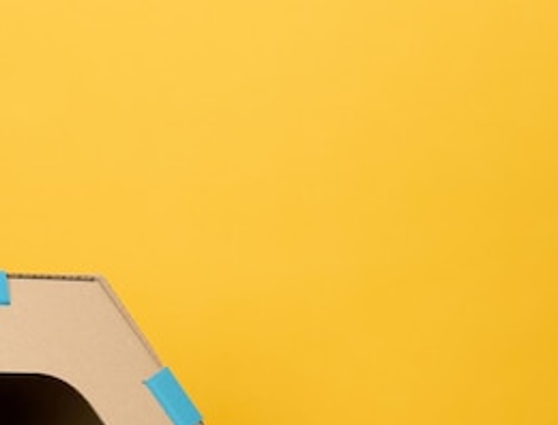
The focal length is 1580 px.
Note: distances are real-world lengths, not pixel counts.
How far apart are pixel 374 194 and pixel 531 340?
0.24 m

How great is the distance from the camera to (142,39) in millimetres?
1764

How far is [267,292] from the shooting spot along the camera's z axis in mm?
1751

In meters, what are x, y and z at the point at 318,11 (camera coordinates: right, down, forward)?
(0.04, -0.22, 1.79)

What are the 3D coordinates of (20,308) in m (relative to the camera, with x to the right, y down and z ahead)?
(-0.22, 0.08, 1.31)

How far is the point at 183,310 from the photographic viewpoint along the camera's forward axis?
5.70 ft

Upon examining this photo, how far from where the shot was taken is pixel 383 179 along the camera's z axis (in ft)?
5.83

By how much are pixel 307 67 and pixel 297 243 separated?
197mm

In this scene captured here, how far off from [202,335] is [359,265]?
0.63ft

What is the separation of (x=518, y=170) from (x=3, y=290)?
706mm

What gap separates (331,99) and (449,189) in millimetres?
165

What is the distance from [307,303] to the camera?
5.76 ft

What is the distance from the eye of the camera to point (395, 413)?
69.0 inches

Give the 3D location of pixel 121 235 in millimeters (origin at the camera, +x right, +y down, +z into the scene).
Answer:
(-173, 24, 1737)

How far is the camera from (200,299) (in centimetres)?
174

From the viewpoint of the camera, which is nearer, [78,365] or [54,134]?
[78,365]

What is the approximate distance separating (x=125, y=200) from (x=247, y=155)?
14 cm

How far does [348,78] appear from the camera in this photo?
5.86ft

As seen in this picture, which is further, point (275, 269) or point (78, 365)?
point (275, 269)

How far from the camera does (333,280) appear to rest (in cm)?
176
